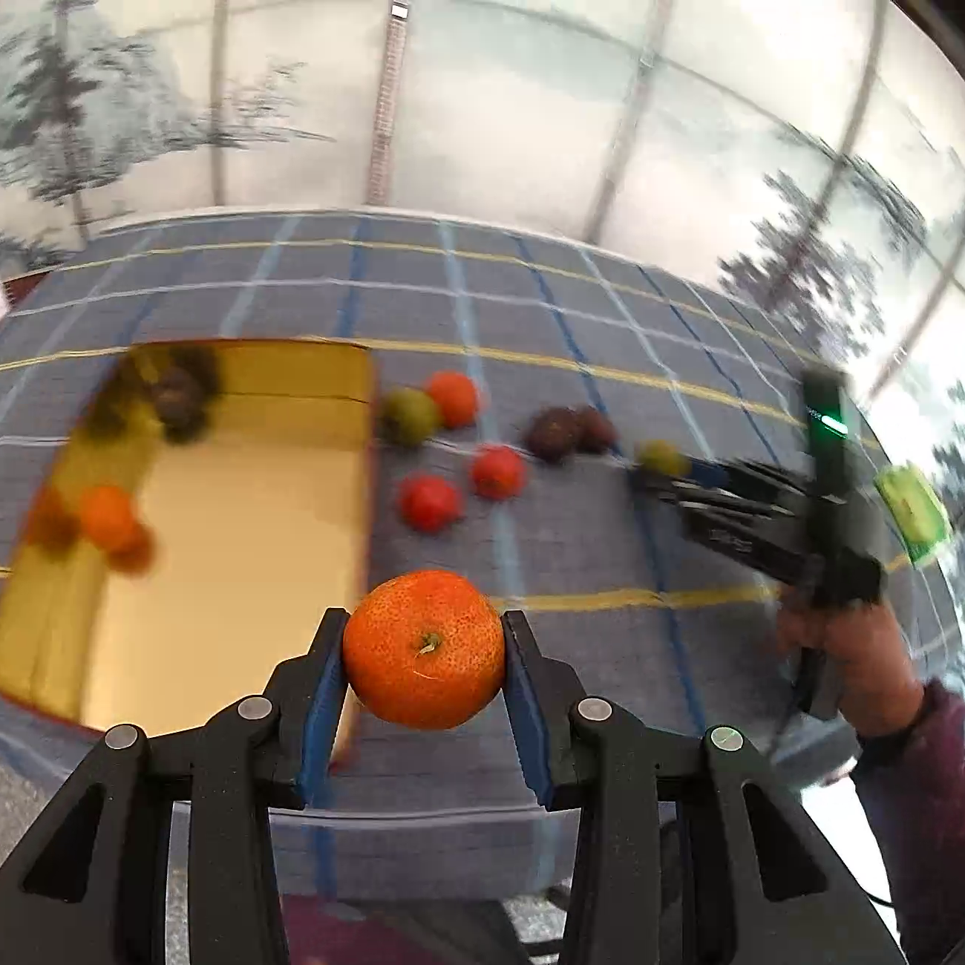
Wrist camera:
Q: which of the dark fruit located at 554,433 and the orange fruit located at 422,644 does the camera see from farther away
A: Depth comparison of the dark fruit located at 554,433 and the orange fruit located at 422,644: the farther is the dark fruit.
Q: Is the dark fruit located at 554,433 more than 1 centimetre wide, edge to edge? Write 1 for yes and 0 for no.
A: 1
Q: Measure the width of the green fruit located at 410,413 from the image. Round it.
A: To grasp the green fruit located at 410,413, the gripper must open about 4 centimetres.
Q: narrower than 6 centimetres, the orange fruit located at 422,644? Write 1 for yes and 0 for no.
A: 1
